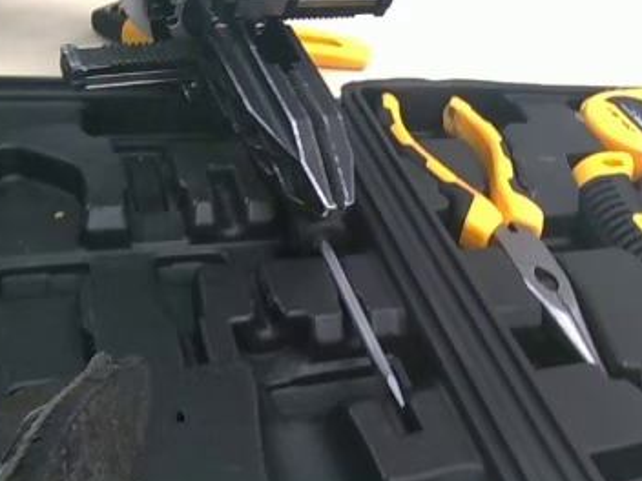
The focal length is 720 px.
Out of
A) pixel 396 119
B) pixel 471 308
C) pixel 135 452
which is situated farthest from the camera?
pixel 396 119

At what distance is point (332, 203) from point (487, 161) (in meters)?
0.097

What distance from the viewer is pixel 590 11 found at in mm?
545

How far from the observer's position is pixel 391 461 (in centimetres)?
18.5

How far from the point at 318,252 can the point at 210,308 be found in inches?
1.86

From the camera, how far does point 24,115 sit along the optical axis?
0.913 feet

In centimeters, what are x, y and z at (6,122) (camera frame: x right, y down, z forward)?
(-11.5, -4.3, 27.3)

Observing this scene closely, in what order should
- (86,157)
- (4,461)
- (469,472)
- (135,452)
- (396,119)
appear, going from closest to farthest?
(4,461) → (135,452) → (469,472) → (86,157) → (396,119)

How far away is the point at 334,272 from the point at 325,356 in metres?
0.032

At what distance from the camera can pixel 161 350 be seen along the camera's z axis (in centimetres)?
20.2

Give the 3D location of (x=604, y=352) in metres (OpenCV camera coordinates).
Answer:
(0.092, 0.036, 0.227)

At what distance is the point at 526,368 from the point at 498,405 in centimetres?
1.6

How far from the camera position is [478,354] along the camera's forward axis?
21.1 centimetres

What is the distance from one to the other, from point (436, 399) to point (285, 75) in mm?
122

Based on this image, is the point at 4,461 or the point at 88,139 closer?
the point at 4,461

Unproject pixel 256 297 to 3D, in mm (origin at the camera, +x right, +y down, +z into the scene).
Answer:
(-20, 19, 229)

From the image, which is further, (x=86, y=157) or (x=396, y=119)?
(x=396, y=119)

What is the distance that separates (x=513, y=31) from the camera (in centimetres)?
48.6

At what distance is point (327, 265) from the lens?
24.2cm

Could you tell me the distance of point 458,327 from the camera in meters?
0.219

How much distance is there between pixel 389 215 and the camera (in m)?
0.256

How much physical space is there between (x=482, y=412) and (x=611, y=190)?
141 mm

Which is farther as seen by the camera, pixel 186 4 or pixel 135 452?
pixel 186 4
